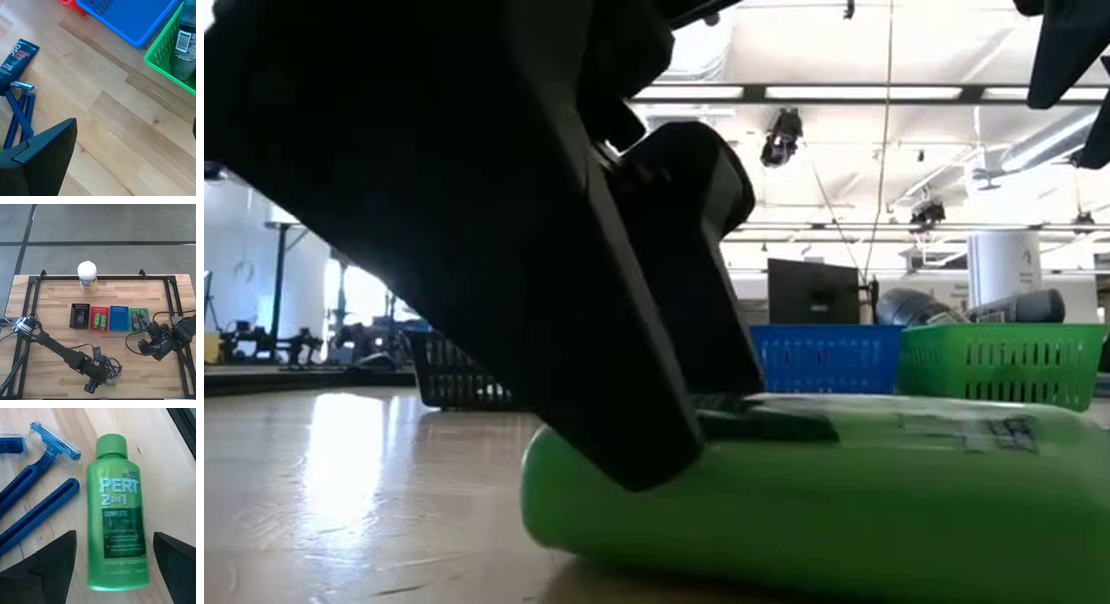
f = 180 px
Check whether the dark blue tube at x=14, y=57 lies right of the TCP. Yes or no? no
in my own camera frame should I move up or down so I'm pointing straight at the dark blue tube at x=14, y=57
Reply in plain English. It has to go up to point at the dark blue tube at x=14, y=57.
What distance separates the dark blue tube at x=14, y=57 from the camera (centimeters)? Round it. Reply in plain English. Around 30 cm.
